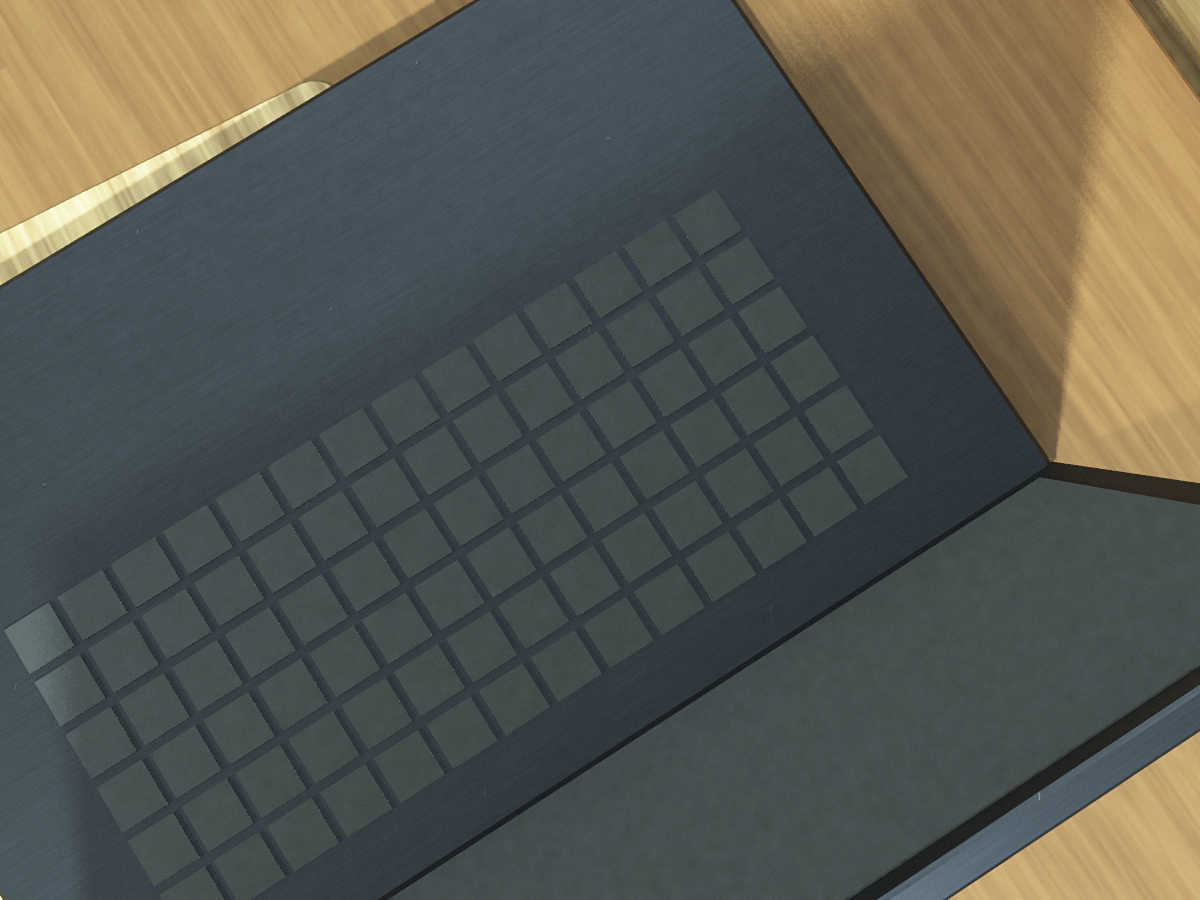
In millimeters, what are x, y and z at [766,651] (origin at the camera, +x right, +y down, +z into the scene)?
(51, 62, 562)

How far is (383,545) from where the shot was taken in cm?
57.1

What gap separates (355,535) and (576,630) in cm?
7.5

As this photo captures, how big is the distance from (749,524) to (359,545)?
122 millimetres

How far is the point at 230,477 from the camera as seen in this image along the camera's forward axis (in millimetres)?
574

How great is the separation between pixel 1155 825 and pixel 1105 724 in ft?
0.732

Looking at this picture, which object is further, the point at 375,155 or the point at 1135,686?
the point at 375,155

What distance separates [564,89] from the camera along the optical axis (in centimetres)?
59.4

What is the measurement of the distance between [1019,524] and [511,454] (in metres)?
0.158

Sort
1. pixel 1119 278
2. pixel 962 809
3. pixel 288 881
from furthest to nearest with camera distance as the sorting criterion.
pixel 1119 278
pixel 288 881
pixel 962 809

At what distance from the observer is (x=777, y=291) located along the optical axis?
22.93 inches

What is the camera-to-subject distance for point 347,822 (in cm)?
55.7

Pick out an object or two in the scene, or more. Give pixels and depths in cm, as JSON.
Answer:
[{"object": "laptop", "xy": [549, 511], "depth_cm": 57.1}]

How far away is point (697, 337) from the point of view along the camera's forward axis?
0.581m

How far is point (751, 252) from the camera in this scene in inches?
23.01

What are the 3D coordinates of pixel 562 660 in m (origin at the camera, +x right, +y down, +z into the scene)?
(-0.012, 0.065, 0.564)

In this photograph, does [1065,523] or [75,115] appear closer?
[1065,523]

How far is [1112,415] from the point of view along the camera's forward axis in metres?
0.590
